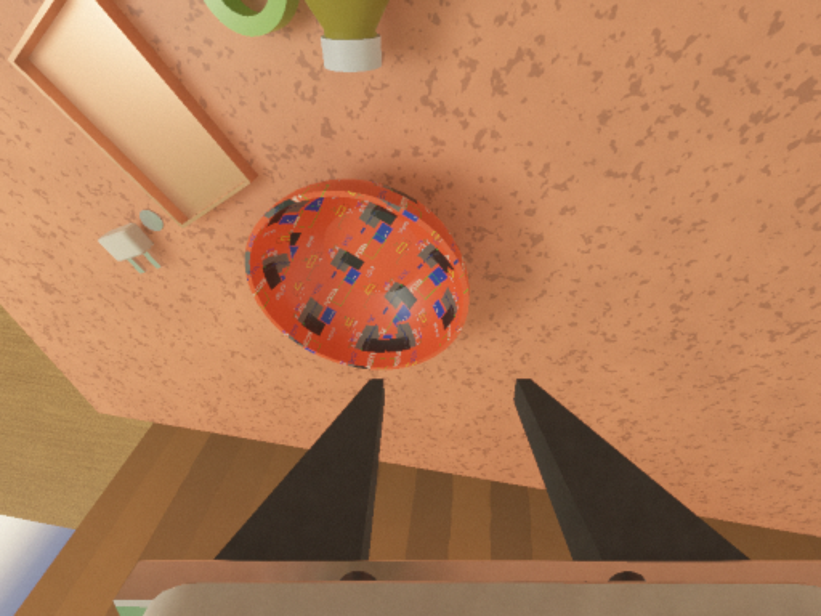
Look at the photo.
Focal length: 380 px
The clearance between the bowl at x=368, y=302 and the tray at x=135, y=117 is 3.3 cm.
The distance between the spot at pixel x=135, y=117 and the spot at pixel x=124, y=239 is 10.7 cm.
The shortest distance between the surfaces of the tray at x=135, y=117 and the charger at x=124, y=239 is 4.7 cm.
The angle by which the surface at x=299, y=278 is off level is 46 degrees.
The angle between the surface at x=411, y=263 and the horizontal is 1 degree.
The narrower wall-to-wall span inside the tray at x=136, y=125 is 8.0 cm.
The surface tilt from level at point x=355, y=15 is 41 degrees.
